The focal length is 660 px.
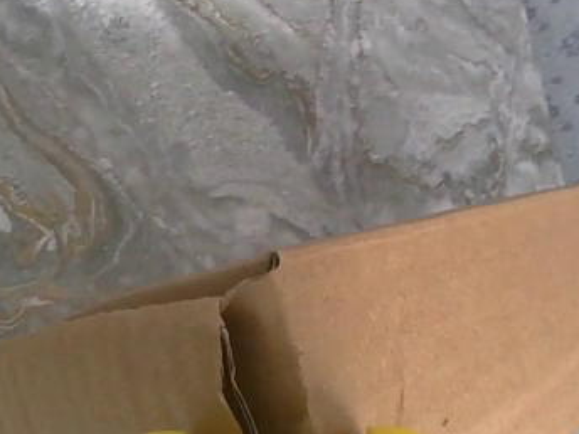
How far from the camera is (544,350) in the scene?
0.147 m

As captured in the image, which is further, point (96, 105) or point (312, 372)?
point (96, 105)

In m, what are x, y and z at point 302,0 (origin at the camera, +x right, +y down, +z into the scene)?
(0.007, -0.128, 0.393)

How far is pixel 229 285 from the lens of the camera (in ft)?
0.313

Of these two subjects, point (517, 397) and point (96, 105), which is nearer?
point (517, 397)

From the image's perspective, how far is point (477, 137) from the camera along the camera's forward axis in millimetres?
535

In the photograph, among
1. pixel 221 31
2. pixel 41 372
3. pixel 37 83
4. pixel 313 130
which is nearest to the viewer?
pixel 41 372

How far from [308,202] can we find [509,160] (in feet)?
0.924

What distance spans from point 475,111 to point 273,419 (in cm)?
49.3

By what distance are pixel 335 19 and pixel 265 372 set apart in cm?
36.0

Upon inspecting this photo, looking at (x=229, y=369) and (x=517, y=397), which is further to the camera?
(x=517, y=397)

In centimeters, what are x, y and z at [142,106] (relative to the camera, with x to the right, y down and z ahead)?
(-6.4, -4.8, 28.6)

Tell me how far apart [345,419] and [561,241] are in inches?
4.16

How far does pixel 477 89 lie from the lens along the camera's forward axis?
554 mm

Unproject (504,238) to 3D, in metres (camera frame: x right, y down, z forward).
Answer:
(0.048, 0.005, 0.149)

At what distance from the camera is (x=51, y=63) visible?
10.05 inches

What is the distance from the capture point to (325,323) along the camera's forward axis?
0.315ft

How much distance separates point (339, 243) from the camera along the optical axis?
0.106 metres

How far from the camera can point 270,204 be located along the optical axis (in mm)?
335

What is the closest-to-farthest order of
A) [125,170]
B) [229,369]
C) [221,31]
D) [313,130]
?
[229,369] < [125,170] < [221,31] < [313,130]

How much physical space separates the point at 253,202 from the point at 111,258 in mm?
88

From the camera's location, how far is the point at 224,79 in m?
0.329

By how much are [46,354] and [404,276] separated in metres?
0.064
